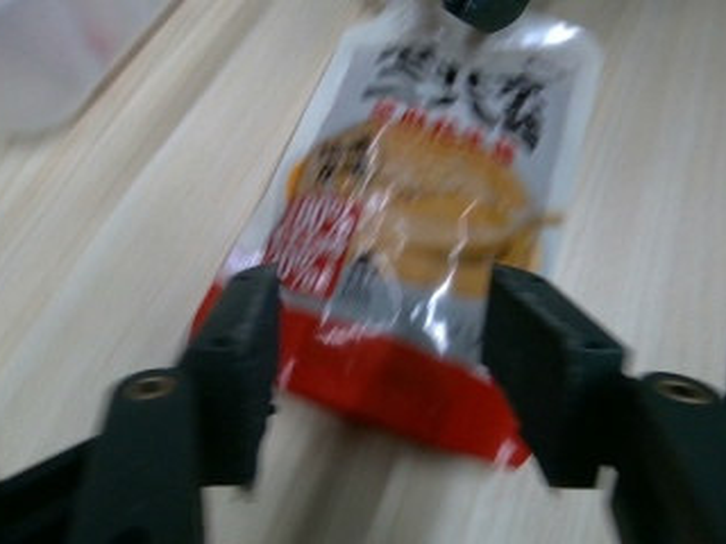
Query: Give me the depth of the pouch at pixel column 427, row 214. (in inches) A rough figure will do. Leave out the unit.
Result: 5
Query: Give me the depth of the point at column 391, row 116. (in inches) A rough figure will do. Leave out the unit.
Result: 6
Query: Give me the depth of the point at column 561, row 404. (in inches) A rough figure will do. Leave out the unit.
Result: 3
Query: Give me the depth of the point at column 670, row 245. (in inches) A rough figure will do. Leave out the unit.
Result: 7
Query: Give me the depth of the point at column 554, row 150. (in inches) A rough figure will do. Leave out the unit.
Result: 7
Query: Give me the depth of the point at column 647, row 232. (in inches) A rough figure will do. Leave out the unit.
Result: 7
